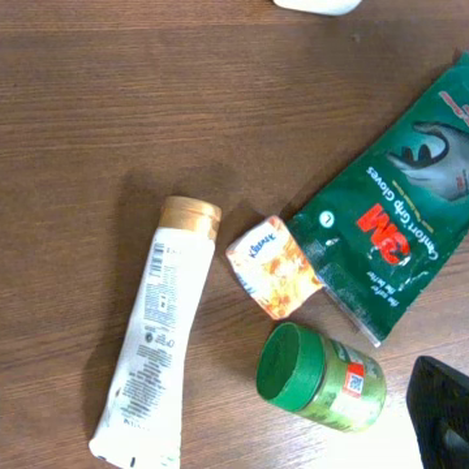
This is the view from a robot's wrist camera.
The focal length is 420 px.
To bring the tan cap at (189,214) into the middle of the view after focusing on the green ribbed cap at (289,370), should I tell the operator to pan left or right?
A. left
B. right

A. left

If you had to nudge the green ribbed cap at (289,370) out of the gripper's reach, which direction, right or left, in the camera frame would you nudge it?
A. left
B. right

B. right

